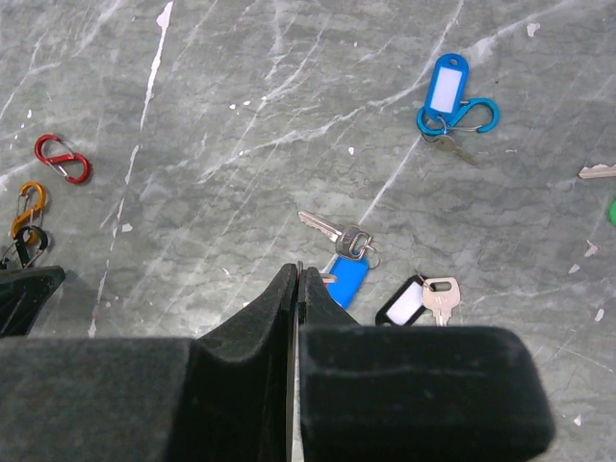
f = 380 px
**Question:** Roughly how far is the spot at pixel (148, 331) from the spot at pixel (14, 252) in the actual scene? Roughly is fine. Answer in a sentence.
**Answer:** My estimate is 13 centimetres.

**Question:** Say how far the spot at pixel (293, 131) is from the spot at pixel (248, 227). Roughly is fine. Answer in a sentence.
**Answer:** I'd say 8 centimetres.

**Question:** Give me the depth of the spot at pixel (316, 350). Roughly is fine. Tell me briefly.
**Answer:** Approximately 4 centimetres.

